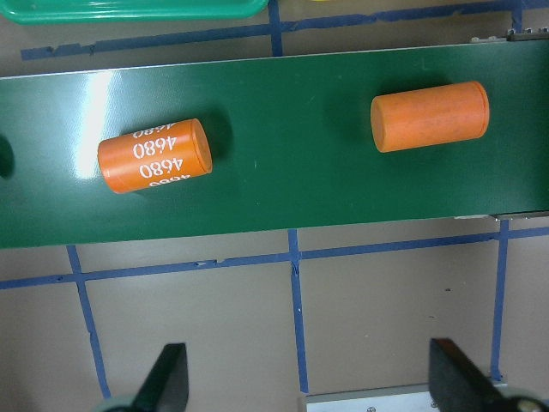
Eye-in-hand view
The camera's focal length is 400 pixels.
<question>Using the camera on the wrist, should the hand be nudged up or down to point right at the orange cylinder at 449,113?</question>
<answer>Up.</answer>
<question>Compute the depth of the orange cylinder at 449,113 in camera coordinates.</question>
<answer>0.312 m.</answer>
<question>Exercise: find the lateral displacement from the fingertips to the orange cylinder at 449,113.</question>
<answer>Right 0.123 m.</answer>
